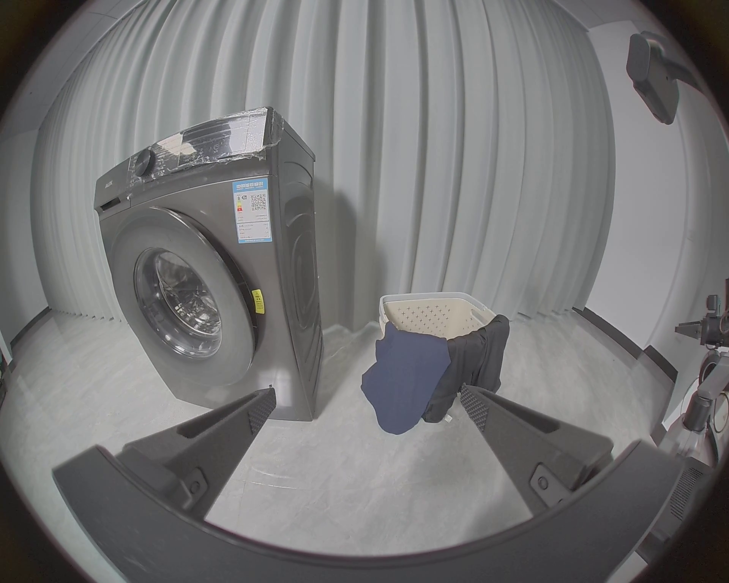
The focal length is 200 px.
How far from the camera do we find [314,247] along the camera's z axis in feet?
2.226

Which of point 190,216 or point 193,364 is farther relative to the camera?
point 193,364

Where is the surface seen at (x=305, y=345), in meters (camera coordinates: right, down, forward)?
(-0.166, 0.154, 0.539)

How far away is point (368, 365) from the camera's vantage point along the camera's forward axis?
85.4 cm

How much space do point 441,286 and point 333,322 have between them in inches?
24.68

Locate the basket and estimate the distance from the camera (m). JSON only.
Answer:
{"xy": [434, 314], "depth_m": 0.767}

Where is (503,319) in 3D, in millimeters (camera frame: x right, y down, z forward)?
(440, 90, 543)

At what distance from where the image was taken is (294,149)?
36.9 cm

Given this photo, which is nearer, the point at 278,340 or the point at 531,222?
the point at 278,340

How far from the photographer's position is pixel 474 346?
1.670 ft

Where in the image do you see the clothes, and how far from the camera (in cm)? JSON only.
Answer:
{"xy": [407, 377], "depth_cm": 49.1}

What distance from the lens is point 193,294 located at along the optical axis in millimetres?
454

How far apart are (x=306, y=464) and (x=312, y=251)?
2.187ft

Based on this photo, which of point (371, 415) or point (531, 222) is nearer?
point (371, 415)

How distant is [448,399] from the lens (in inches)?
21.69

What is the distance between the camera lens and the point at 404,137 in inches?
27.13

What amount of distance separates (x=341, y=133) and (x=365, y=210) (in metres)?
0.352

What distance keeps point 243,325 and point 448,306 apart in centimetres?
71.1

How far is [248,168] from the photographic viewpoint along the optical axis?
265 millimetres
